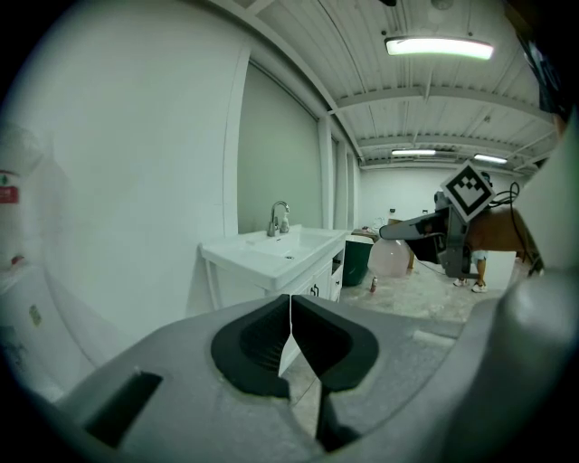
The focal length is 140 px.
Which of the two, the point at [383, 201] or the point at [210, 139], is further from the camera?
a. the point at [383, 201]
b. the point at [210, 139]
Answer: a
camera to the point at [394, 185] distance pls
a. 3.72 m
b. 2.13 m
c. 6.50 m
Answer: a
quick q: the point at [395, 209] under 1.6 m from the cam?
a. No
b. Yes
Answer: a
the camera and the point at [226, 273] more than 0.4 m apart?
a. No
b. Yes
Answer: b
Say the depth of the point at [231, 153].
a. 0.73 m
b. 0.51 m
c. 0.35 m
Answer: a
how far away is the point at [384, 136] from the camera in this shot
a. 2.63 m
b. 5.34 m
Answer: a
